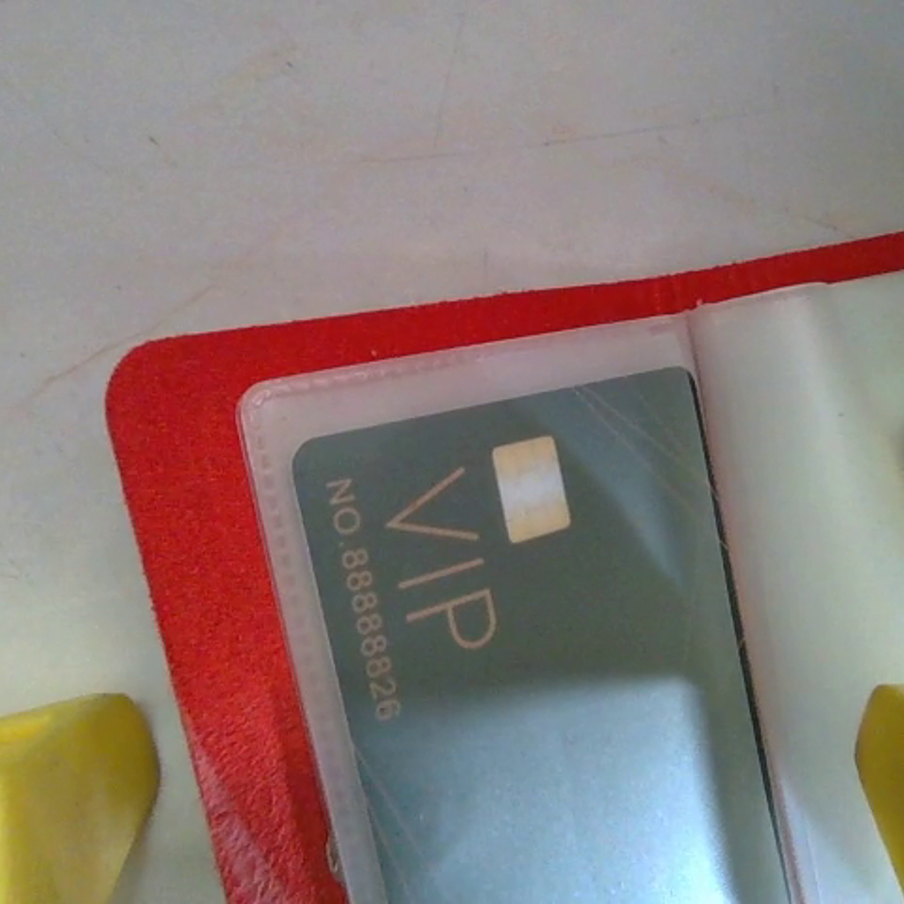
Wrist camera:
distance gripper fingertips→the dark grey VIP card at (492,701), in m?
0.003 metres, roughly.
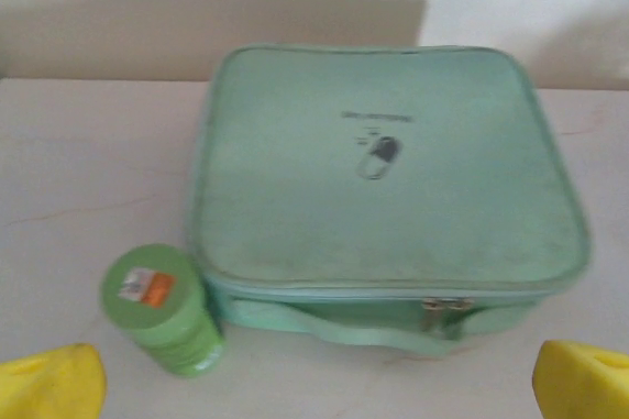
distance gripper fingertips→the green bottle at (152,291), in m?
0.156 metres, roughly.
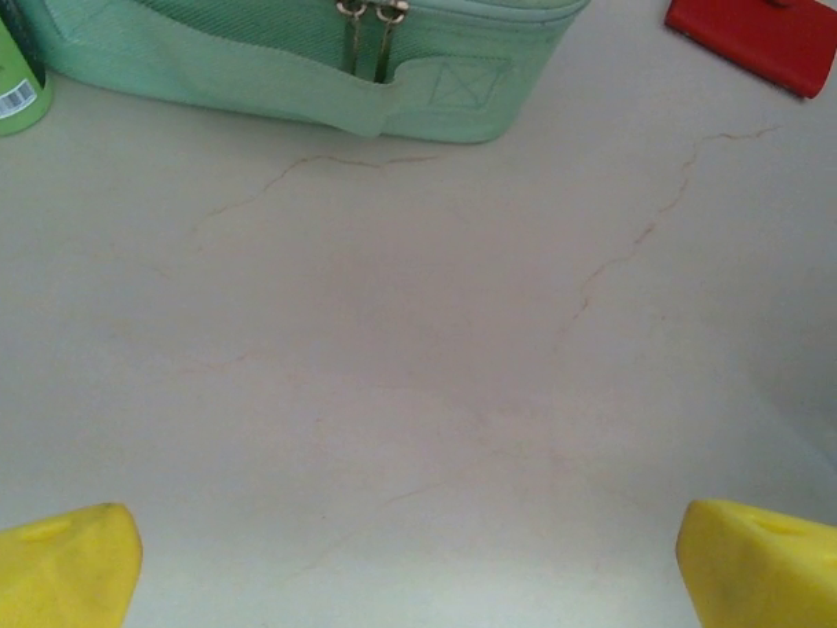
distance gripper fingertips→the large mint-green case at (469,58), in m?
0.204 metres, roughly.
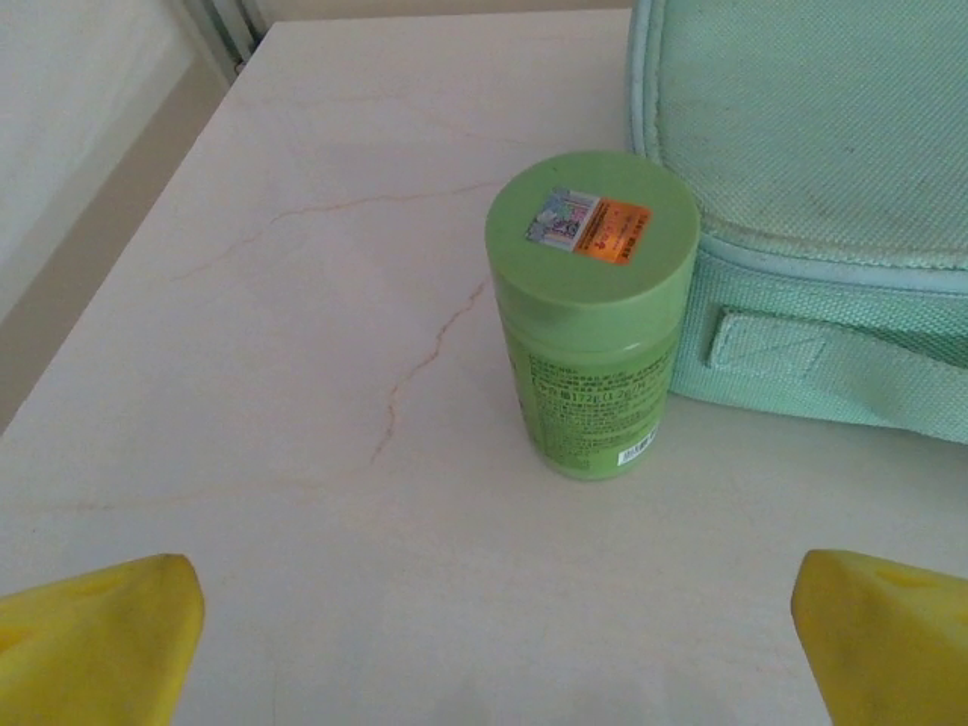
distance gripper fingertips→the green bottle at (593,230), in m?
0.081 metres, roughly.
